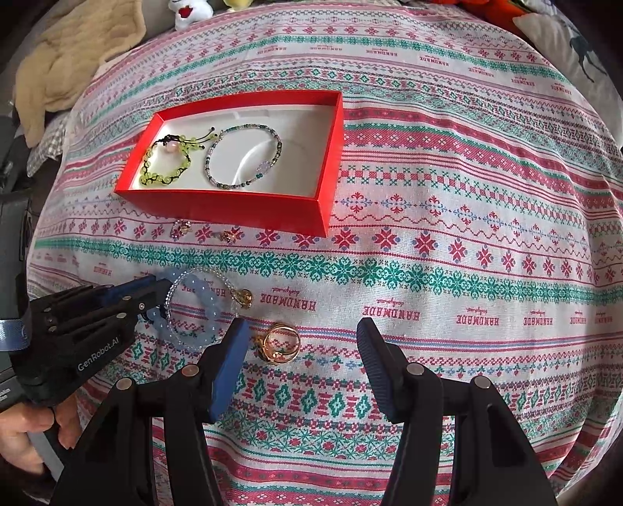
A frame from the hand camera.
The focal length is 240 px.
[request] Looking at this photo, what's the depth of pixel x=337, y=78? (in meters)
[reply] 0.192
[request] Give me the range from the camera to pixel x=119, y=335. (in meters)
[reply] 0.104
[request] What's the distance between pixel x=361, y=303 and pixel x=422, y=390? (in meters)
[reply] 0.084
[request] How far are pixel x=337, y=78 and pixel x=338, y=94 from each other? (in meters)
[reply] 0.105
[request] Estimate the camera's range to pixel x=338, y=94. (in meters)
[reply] 0.127
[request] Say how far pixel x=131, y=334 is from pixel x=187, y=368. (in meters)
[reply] 0.074
